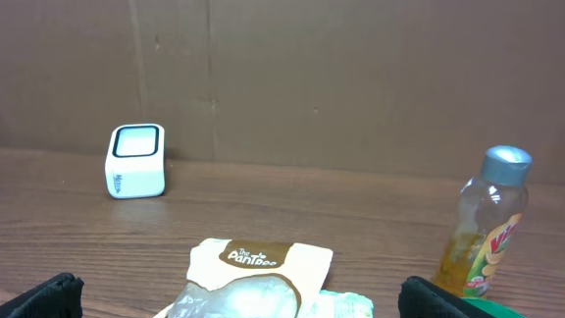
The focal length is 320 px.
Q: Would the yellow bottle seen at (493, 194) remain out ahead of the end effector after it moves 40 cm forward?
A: no
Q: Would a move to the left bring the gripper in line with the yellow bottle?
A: no
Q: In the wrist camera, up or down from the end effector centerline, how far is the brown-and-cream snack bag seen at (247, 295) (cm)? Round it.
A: 14 down
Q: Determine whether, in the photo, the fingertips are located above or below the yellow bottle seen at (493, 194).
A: below
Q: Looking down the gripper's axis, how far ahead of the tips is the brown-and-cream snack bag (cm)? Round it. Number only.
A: 14
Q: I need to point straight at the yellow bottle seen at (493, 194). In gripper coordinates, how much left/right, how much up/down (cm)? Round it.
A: 21 right, 5 down
